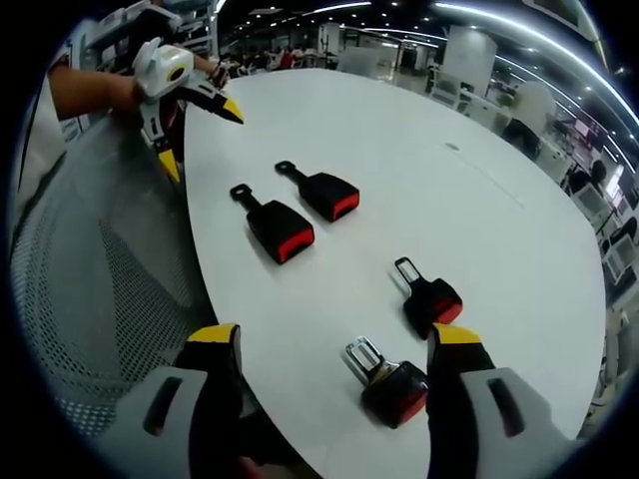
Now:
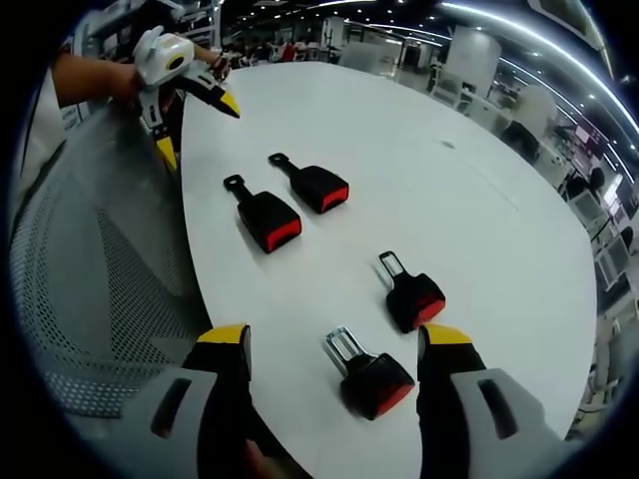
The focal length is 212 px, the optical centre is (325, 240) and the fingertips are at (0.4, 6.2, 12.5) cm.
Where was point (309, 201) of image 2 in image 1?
[319, 209]
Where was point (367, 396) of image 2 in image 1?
[389, 404]
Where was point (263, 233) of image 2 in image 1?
[274, 243]
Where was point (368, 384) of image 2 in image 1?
[390, 393]
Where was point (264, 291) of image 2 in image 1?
[278, 303]
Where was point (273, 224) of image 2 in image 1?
[284, 234]
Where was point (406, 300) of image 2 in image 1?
[424, 306]
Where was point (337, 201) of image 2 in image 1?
[349, 208]
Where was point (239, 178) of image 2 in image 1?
[245, 187]
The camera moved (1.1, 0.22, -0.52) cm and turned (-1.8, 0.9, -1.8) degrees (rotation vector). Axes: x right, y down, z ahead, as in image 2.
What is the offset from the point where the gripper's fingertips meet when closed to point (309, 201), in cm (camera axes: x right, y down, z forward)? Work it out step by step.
Match in image 1: (319, 209)
Lens distortion: small
Without the rotation = (319, 209) rotated by (1.8, -0.9, 1.8) degrees = (317, 202)
Shift in x = 317 - 309 = 8 px, too small to triangulate
Depth by eye ~ 26.8 cm
Right of the camera = (x - centre x) * depth / focal length = (309 - 325) * 26.8 / 212 = -2.0 cm
Down from the camera = (y - centre y) * depth / focal length = (201 - 240) * 26.8 / 212 = -4.9 cm
From the fingertips = (right, down, depth) - fingertips = (-2.0, -4.9, 26.8) - (0.4, 6.2, 12.5) = (-2.4, -11.1, 14.3) cm
Between the fingers? no
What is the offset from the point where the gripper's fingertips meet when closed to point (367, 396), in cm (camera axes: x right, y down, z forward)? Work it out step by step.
Match in image 1: (389, 404)
Lens distortion: too large to triangulate
Depth by eye ~ 12.6 cm
Right of the camera ~ 3.2 cm
Down from the camera ~ 11.8 cm
From the fingertips = (right, down, depth) - fingertips = (3.2, 11.8, 12.6) - (0.4, 6.2, 12.5) = (2.8, 5.6, 0.1) cm
Between the fingers? no
